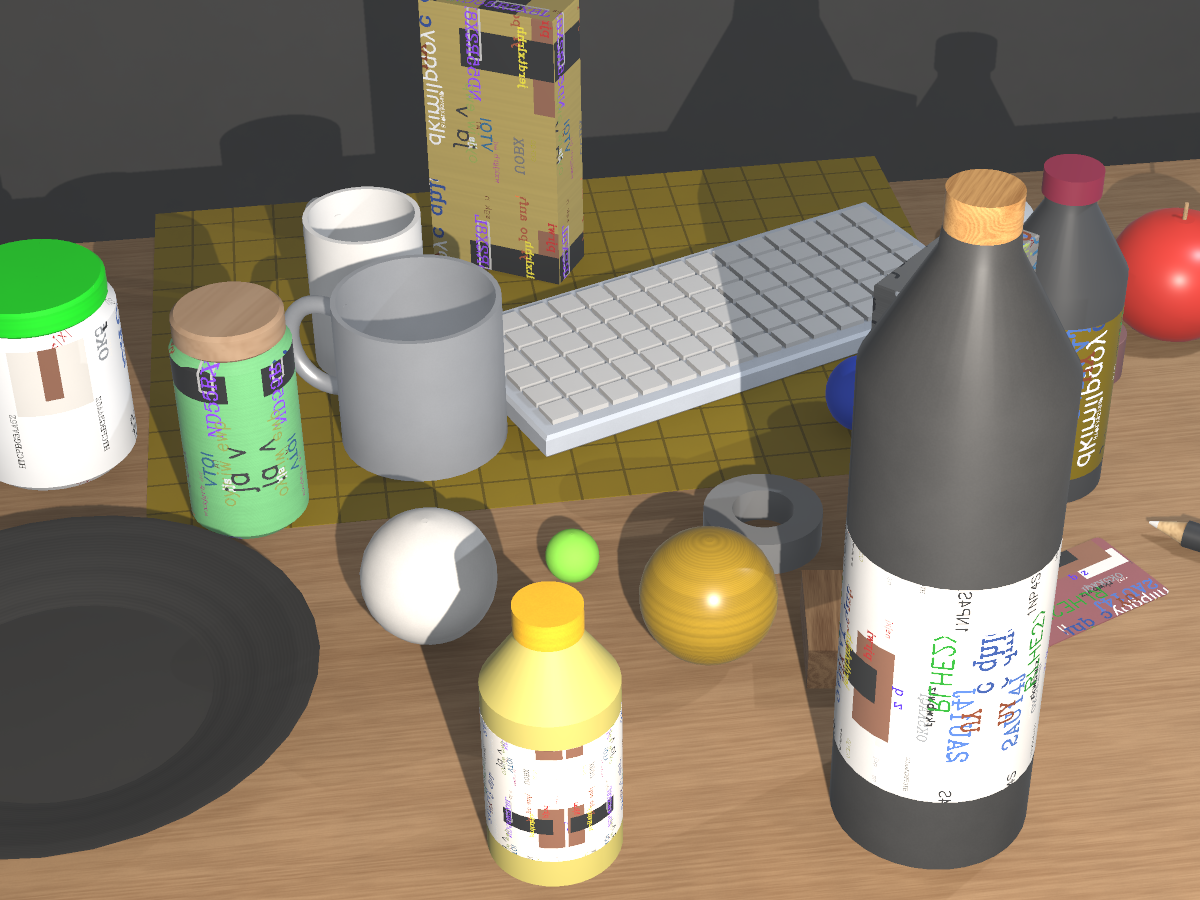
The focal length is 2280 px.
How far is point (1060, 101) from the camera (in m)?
1.821
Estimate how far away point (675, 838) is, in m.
1.009
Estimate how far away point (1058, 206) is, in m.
1.128
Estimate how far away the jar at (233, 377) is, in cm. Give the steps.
True span ≈ 13.4 cm
Edges: (223, 282), (251, 538)
Span in the image = sqrt((251 - 223)^2 + (538 - 282)^2) = 258 px
Depth = focal length * true span / span in the image = 2280 * 13.4 / 258 = 118.4 cm
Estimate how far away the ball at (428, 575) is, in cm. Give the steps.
True span ≈ 6.5 cm
Edges: (380, 624), (477, 527)
Span in the image = sqrt((477 - 380)^2 + (624 - 527)^2) = 137 px
Depth = focal length * true span / span in the image = 2280 * 6.5 / 137 = 108.2 cm
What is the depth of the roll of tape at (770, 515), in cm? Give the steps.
True span ≈ 6.4 cm
Edges: (721, 483), (819, 548)
Span in the image = sqrt((819 - 721)^2 + (548 - 483)^2) = 118 px
Depth = focal length * true span / span in the image = 2280 * 6.4 / 118 = 123.7 cm
